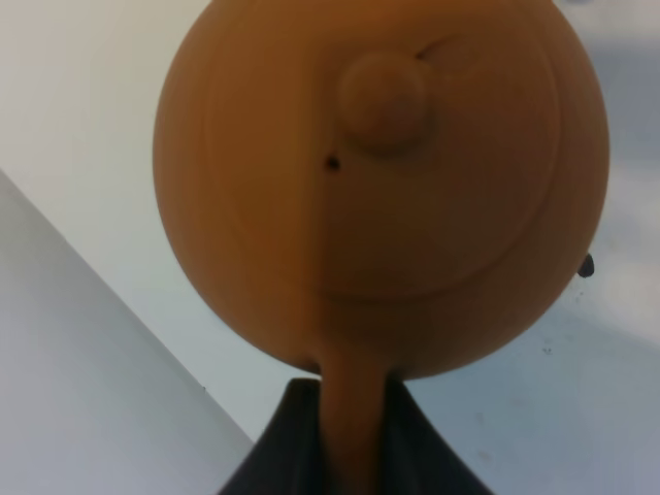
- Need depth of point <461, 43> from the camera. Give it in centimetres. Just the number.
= 9.4
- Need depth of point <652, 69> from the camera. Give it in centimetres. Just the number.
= 15.3
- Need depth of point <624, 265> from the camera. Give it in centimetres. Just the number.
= 18.0
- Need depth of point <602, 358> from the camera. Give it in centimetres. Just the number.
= 19.7
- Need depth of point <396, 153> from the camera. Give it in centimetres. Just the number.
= 9.2
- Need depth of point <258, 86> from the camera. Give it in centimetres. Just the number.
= 9.5
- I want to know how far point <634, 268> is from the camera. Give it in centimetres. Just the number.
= 17.9
